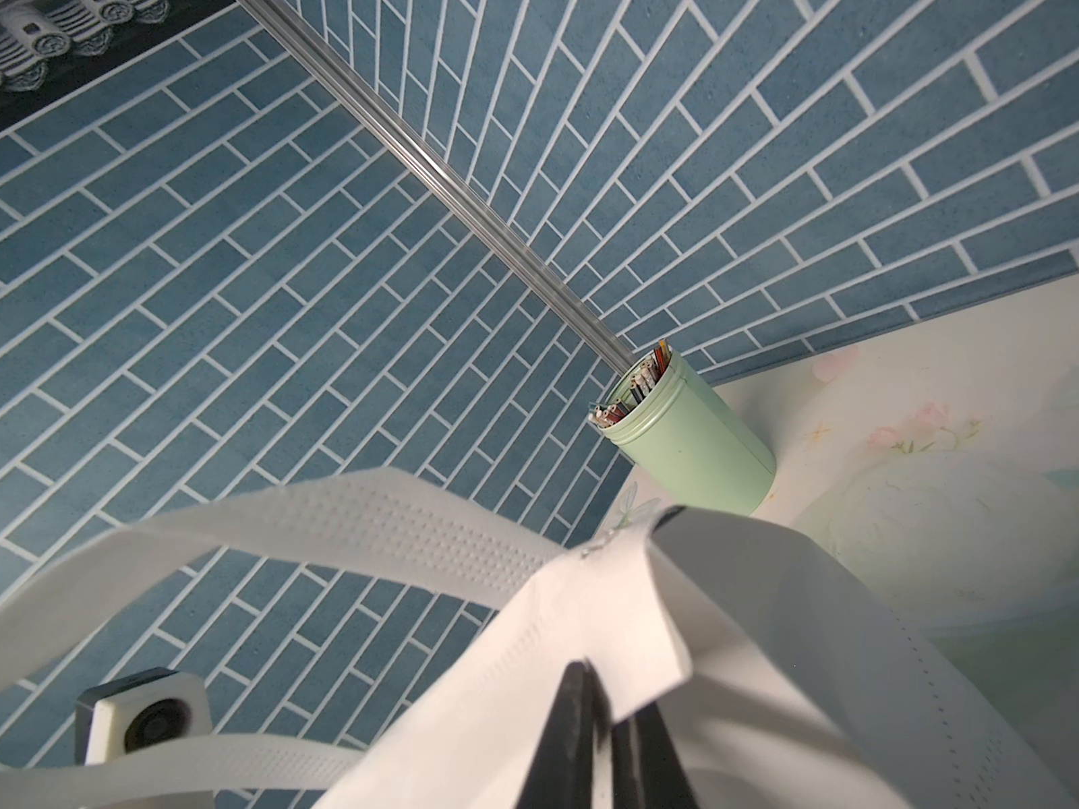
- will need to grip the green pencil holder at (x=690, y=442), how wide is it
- 9.7 centimeters.
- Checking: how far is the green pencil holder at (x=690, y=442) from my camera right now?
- 43.3 centimeters.
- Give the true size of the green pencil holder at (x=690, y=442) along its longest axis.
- 15.7 centimeters.
